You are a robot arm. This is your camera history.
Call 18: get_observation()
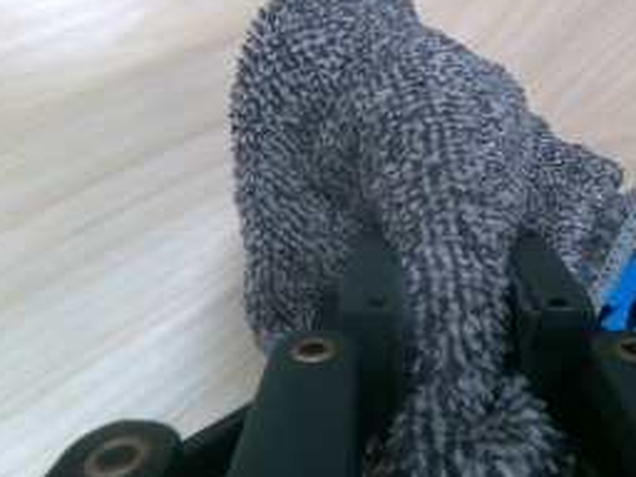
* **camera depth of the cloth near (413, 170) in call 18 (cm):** 8.7
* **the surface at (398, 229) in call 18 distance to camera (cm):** 8.6
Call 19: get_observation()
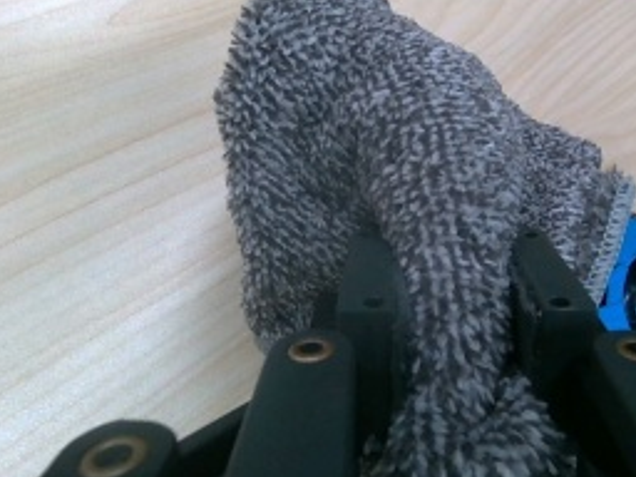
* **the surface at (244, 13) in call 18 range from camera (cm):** 24.1
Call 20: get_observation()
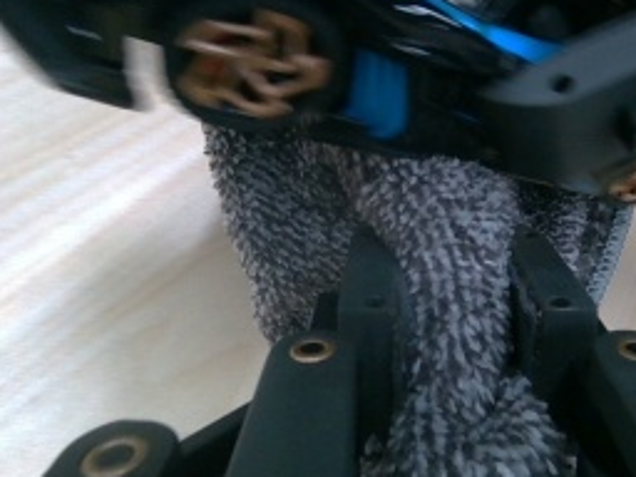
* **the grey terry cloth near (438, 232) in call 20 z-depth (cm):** 8.0
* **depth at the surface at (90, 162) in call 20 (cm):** 17.0
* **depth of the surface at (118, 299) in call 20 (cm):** 15.4
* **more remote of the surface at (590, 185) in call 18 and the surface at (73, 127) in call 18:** surface at (73, 127) in call 18
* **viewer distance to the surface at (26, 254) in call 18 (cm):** 18.1
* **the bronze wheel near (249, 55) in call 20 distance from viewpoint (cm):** 6.2
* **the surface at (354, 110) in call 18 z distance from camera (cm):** 10.0
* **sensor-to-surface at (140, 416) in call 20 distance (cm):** 14.3
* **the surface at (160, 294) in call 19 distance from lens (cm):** 18.3
